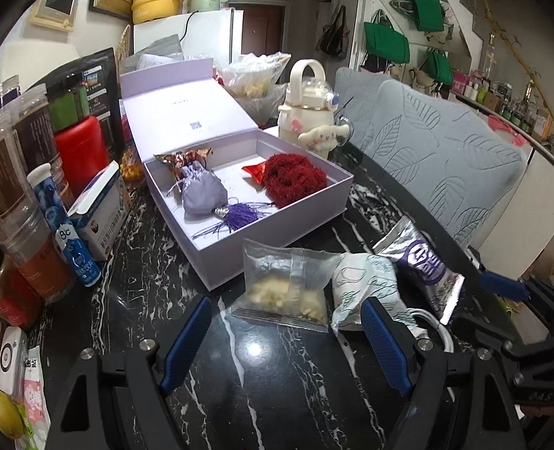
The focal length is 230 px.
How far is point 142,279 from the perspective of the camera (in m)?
0.22

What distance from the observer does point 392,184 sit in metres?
0.40

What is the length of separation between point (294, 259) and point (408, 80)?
2511 millimetres

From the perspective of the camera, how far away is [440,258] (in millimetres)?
265

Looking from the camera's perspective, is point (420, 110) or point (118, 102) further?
point (420, 110)

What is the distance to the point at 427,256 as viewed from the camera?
20.0 centimetres

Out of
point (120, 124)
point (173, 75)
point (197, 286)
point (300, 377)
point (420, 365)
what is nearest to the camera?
point (420, 365)

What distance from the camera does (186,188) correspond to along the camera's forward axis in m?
0.28

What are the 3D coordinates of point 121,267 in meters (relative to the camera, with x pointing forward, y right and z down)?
(0.227, -0.188, 0.049)

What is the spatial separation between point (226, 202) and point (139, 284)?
0.16 metres

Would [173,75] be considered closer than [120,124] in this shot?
No

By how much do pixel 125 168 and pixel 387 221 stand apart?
1.493 ft

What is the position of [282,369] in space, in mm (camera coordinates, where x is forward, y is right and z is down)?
(163, 4, 120)

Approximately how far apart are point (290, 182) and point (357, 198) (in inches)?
5.18

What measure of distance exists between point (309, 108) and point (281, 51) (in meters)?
3.77

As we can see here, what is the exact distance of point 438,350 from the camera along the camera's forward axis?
0.06 meters

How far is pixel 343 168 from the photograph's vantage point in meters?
0.43

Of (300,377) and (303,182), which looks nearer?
(300,377)

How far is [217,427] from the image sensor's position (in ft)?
0.39

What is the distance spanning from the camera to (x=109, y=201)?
244mm

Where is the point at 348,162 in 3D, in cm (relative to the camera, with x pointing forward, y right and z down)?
(45.6, 15.1, -13.4)

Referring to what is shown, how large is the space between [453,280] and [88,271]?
0.41 metres

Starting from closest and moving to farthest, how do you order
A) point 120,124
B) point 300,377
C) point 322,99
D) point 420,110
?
point 300,377 < point 322,99 < point 120,124 < point 420,110
